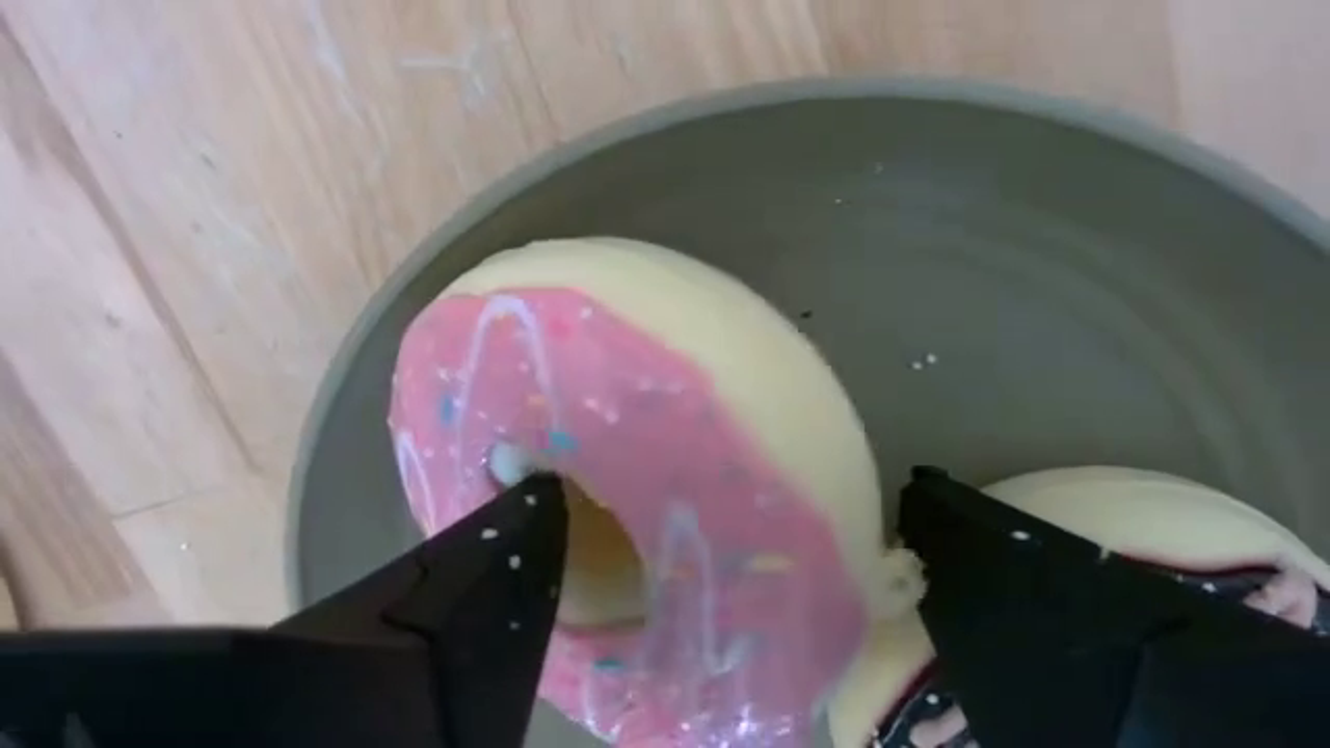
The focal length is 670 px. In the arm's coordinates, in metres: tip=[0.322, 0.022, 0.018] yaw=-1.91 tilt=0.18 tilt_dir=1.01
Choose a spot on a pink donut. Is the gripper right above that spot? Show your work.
Pink donut: at (624, 416)
Going straight down, the gripper lands at: (734, 490)
Gap right in the picture ≈ -0.015 m
Gap up in the picture ≈ 0.017 m
Picture right, in the arm's axes = (cos(yaw), sin(yaw)) = (cos(-1.91), sin(-1.91)) = (-0.333, -0.943)
Picture up, in the arm's axes = (-sin(yaw), cos(yaw)) = (0.943, -0.333)
Move = gap right * picture right + gap up * picture up = -0.015 * (-0.333, -0.943) + 0.017 * (0.943, -0.333) = (0.021, 0.008) m
Target = tip + move = (0.322, 0.022) + (0.021, 0.008) = (0.343, 0.030) m
Distance to move = sqrt(0.021^2 + 0.008^2) = 0.022 m
Lined up (within 0.02 m)? 0.022 >= 0.02, so no
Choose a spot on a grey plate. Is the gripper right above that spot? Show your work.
Grey plate: at (998, 229)
Going straight down, the gripper lands at: (734, 490)
Gap right in the picture ≈ 0.041 m
Gap up in the picture ≈ 0.040 m
Picture right, in the arm's axes = (cos(yaw), sin(yaw)) = (cos(-1.91), sin(-1.91)) = (-0.333, -0.943)
Picture up, in the arm's axes = (-sin(yaw), cos(yaw)) = (0.943, -0.333)
Move = gap right * picture right + gap up * picture up = 0.041 * (-0.333, -0.943) + 0.040 * (0.943, -0.333) = (0.024, -0.052) m
Target = tip + move = (0.322, 0.022) + (0.024, -0.052) = (0.346, -0.030) m
Distance to move = sqrt(0.024^2 + (-0.052)^2) = 0.057 m
Lined up (within 0.02 m)? 0.057 >= 0.02, so no
